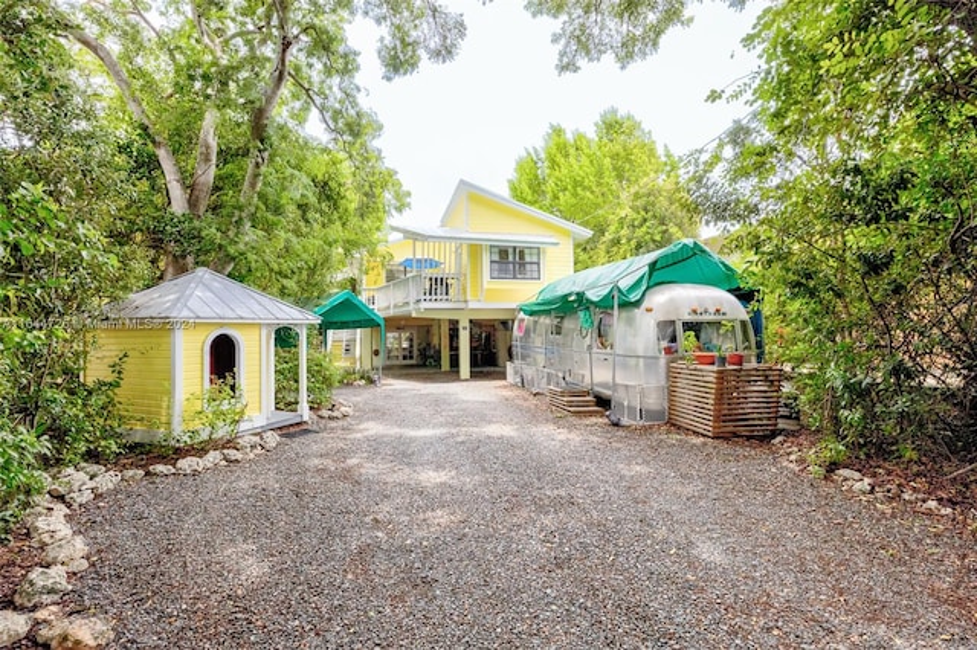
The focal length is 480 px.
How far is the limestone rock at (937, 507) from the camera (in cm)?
458.4
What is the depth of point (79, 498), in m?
4.982
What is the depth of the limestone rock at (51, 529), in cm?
409.0
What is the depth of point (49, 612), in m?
2.934
